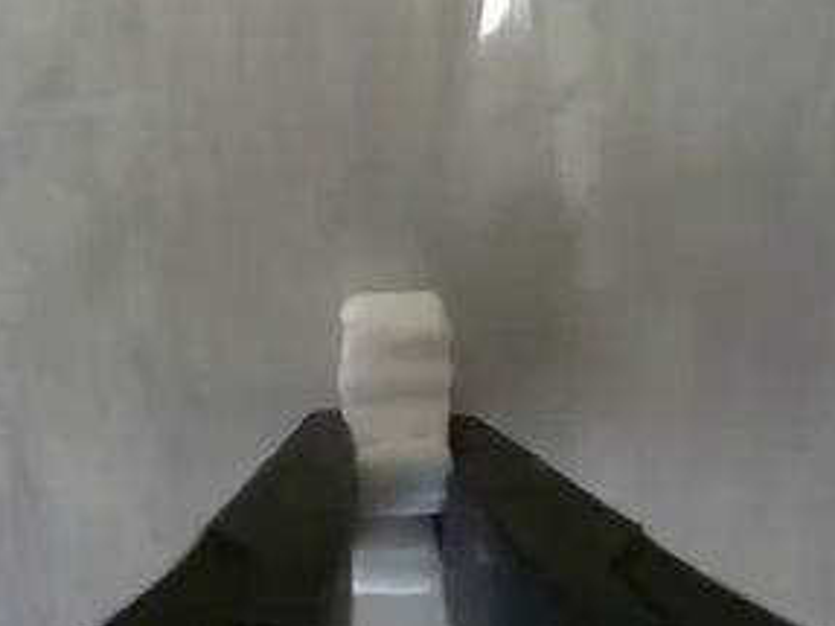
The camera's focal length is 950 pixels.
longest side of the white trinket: 34 mm.
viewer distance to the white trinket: 103 mm.
